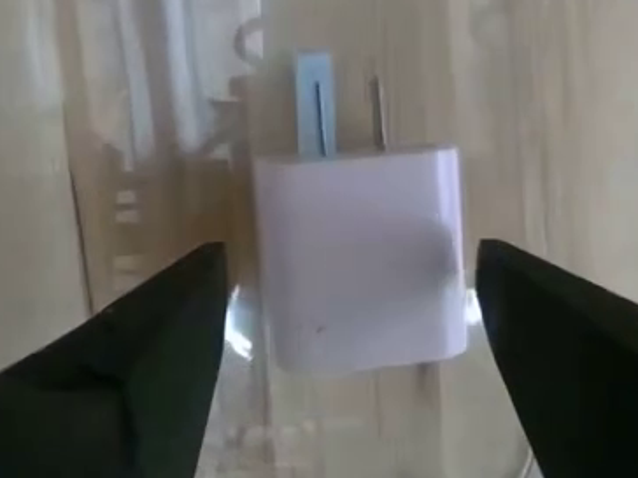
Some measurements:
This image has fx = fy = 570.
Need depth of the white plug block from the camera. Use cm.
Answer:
Its depth is about 11.7 cm.
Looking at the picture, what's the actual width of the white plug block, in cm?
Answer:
It's about 4.2 cm across.
